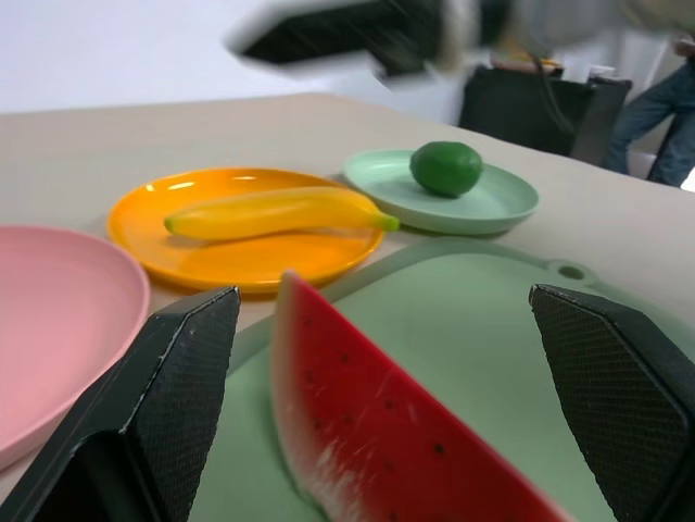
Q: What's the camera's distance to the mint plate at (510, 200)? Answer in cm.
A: Its depth is about 42.7 cm.
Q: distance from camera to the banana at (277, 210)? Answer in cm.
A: Estimated at 31.4 cm.
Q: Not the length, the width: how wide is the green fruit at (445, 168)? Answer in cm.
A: It measures about 7.1 cm.
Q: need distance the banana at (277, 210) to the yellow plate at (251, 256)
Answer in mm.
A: The distance is about 39 mm.
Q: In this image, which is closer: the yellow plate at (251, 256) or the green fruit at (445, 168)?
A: The yellow plate is nearer the lens.
